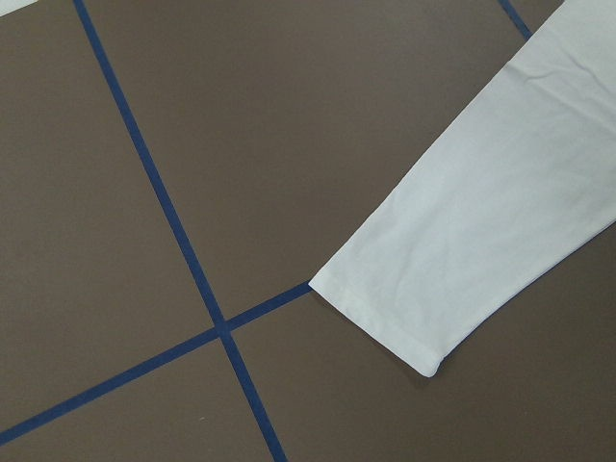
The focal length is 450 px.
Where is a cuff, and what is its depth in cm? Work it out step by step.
Position in the image: (373, 321)
Endpoints: (315, 276), (436, 368)
Apparent size = sqrt((436 - 315)^2 + (368 - 276)^2) = 152 px
Real size: about 12.9 cm
Distance from the camera = focal length * real size / apparent size = 450 * 12.9 / 152 = 38.2 cm
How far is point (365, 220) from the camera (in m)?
0.412
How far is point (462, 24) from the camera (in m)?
0.459
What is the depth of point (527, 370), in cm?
38.1
